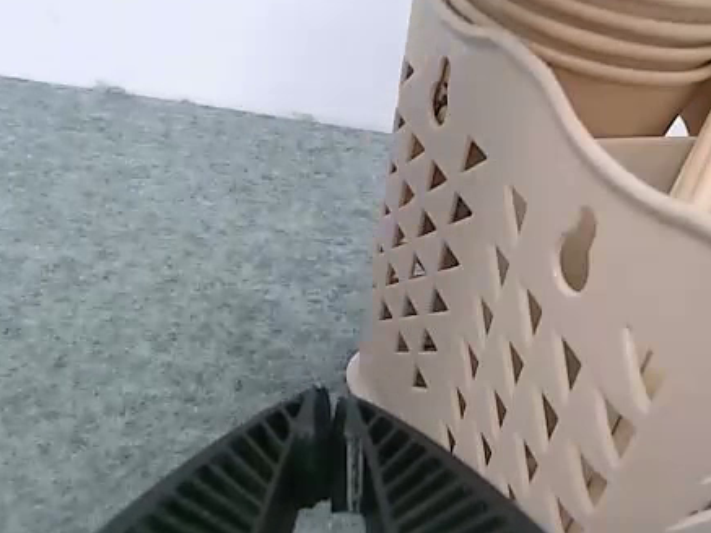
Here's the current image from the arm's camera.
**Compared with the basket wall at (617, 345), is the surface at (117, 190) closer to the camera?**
no

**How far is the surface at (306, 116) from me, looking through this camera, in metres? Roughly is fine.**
I'd say 0.47 metres.

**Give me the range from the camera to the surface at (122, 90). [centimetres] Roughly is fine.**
46 centimetres, roughly.

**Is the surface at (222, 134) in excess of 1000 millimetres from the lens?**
no

